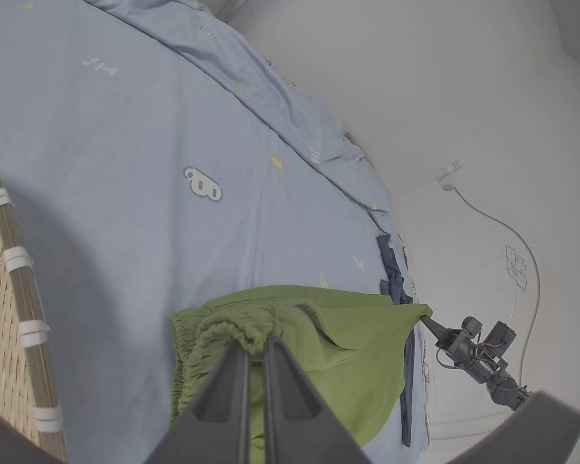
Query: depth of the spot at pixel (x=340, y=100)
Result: 132 cm, roughly.
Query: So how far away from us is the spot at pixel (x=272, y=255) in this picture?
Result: 26 cm or so.
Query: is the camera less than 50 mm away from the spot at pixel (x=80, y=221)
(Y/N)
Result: N
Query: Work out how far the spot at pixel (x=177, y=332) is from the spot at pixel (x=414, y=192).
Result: It's about 148 cm.
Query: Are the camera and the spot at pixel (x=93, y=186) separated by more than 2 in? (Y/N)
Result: Y
